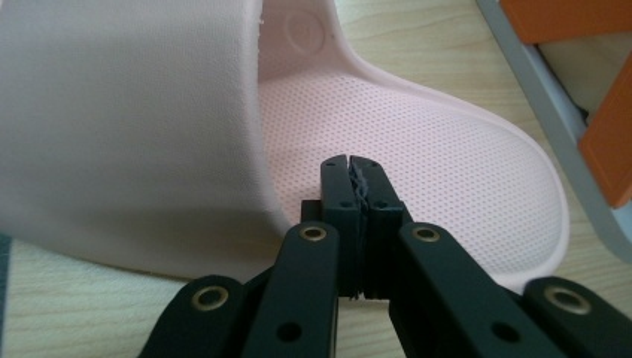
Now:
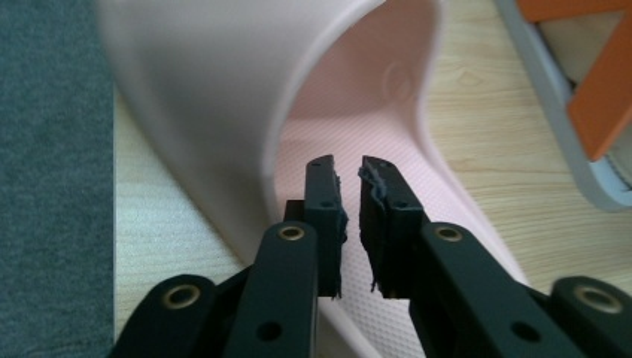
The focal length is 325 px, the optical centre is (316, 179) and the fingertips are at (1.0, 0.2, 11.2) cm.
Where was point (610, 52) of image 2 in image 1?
[628, 80]
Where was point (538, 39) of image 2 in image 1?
[539, 62]
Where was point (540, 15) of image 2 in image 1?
[539, 37]
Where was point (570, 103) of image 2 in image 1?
[582, 137]
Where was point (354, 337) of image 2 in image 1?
out of view
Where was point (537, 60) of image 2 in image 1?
[539, 86]
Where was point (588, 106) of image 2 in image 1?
[604, 143]
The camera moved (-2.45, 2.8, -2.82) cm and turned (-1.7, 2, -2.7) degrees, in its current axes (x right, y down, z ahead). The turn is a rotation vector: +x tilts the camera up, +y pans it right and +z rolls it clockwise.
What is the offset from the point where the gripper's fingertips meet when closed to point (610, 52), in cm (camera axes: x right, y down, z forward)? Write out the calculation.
Match in image 1: (628, 80)
Lens distortion: small
Without the rotation = (628, 80) rotated by (1.7, -2, 2.7) degrees = (614, 87)
Disparity in y = 87 - 52 = 35 px
Pixels from centre = 87 - 179 = -92 px
Depth = (focal length * move down - pixels from centre * move ahead) / disparity = (325 * 2.8 - (-92) * (-2.82)) / 35 = (910 - 259.44) / 35 = 650.56 / 35 = 18.6 cm
Right of the camera: about 17.0 cm
Down from the camera: about -7.3 cm
From the fingertips = (right, down, depth) - fingertips = (17.0, -7.3, 18.6) - (1.0, 0.2, 11.2) = (16.0, -7.5, 7.4) cm
Between the fingers? no
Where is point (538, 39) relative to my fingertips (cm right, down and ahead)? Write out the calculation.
Match in image 1: (539, 62)
Lens distortion: small
Without the rotation = (539, 62) rotated by (1.7, -2, 2.7) degrees = (530, 64)
Disparity in y = 64 - 39 = 25 px
Pixels from centre = 64 - 179 = -115 px
Depth = (focal length * move down - pixels from centre * move ahead) / disparity = (325 * 2.8 - (-115) * (-2.82)) / 25 = (910 - 324.3) / 25 = 585.7 / 25 = 23.4 cm
Right of the camera: about 16.2 cm
Down from the camera: about -10.2 cm
From the fingertips = (right, down, depth) - fingertips = (16.2, -10.2, 23.4) - (1.0, 0.2, 11.2) = (15.2, -10.4, 12.2) cm
Between the fingers? no
